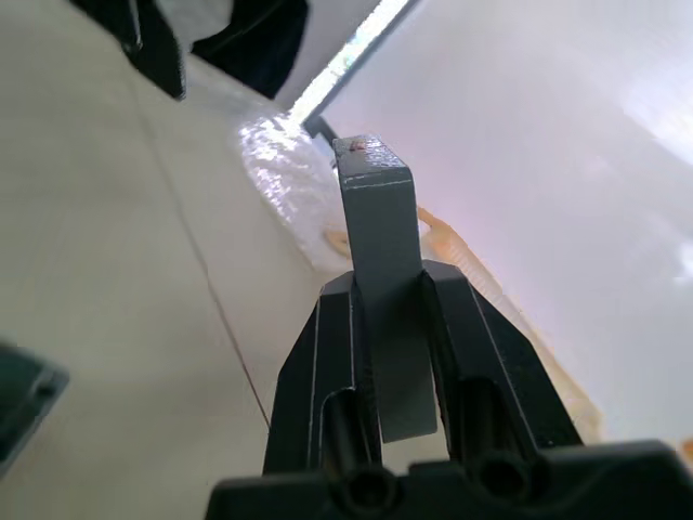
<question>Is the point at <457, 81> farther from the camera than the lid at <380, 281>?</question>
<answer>Yes.</answer>
